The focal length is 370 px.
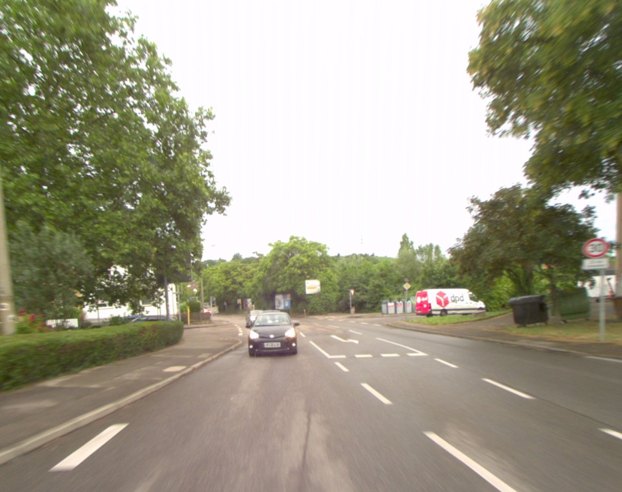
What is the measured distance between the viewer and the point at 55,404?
5.95 meters

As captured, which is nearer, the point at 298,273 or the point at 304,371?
the point at 304,371

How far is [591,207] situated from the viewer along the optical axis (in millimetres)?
17068

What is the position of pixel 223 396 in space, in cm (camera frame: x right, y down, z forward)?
(-177, 298, 692)

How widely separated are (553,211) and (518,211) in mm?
1260

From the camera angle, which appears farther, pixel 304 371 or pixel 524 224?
pixel 524 224

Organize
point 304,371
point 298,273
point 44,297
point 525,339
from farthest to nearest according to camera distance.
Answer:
1. point 298,273
2. point 525,339
3. point 44,297
4. point 304,371

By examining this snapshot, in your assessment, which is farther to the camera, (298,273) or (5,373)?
(298,273)

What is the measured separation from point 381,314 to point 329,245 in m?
14.9

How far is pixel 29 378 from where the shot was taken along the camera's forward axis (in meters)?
6.94

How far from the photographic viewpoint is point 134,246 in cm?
1285

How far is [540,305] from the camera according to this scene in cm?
1700

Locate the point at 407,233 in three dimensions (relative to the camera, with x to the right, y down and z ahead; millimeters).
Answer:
(17322, -1832, 72443)

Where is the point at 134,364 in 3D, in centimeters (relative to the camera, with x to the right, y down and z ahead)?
(-545, 358, 1048)

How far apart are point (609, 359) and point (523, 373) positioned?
134 inches

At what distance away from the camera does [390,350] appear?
13.3m

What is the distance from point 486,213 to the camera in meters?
17.1

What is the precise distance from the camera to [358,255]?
69540mm

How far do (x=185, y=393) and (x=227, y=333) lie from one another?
18699mm

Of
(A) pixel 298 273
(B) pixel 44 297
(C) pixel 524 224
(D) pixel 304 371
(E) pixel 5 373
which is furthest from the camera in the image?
(A) pixel 298 273

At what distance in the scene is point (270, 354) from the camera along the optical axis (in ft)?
43.2

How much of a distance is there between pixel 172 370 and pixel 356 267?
184 feet

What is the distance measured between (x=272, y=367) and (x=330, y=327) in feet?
58.2
